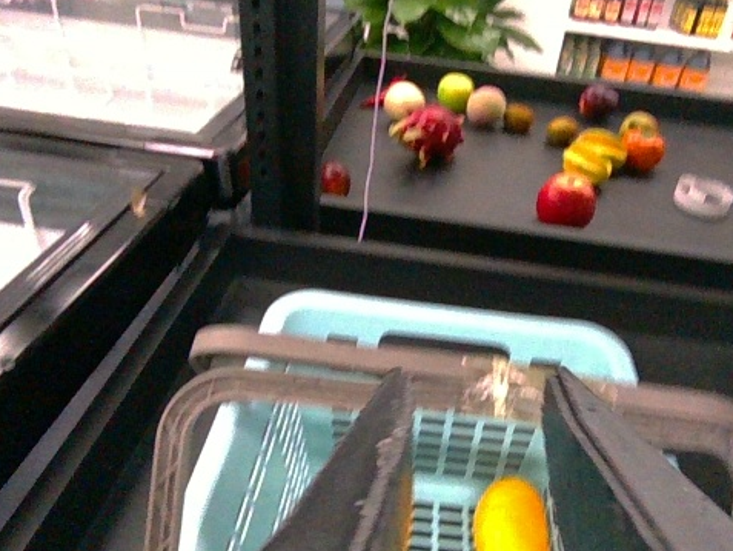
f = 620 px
distance from camera to the mango located at 510,544? Answer: The mango located at 510,544 sits about 48.7 centimetres away.
Can you tell how far the point at 94,545 is from the camera? Answer: About 52.5 centimetres from the camera.
i need the depth for the point at 584,343 Answer: 49.4 centimetres from the camera.
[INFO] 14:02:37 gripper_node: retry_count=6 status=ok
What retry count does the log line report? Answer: 6 retries
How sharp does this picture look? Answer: Rather soft and grainy
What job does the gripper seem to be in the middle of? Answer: It seems to be moving fruit between the dark shelf and the basket.
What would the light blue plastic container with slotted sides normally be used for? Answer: It is normally used for holding and carrying items such as groceries or laundry.
